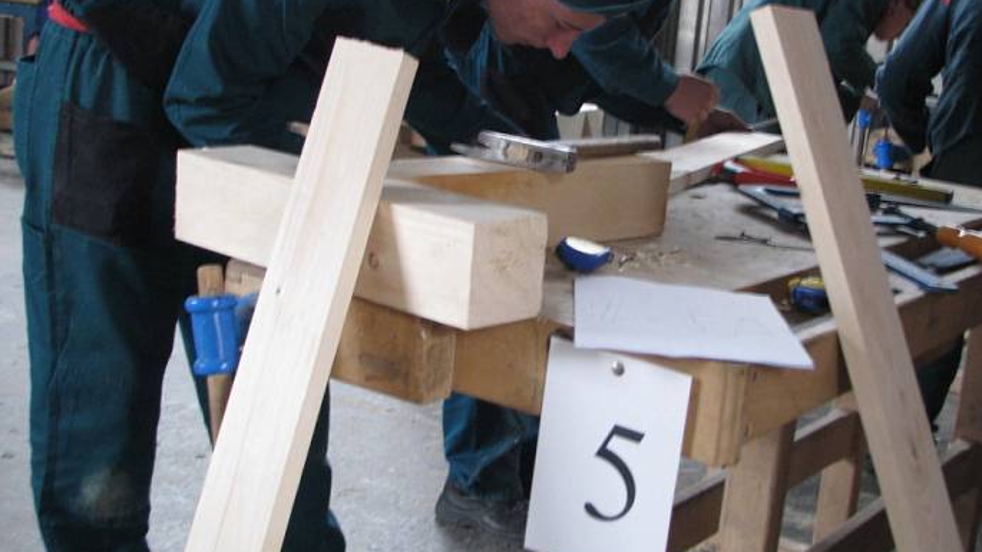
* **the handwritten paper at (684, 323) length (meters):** 0.3
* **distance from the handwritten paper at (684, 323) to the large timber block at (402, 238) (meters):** 0.4
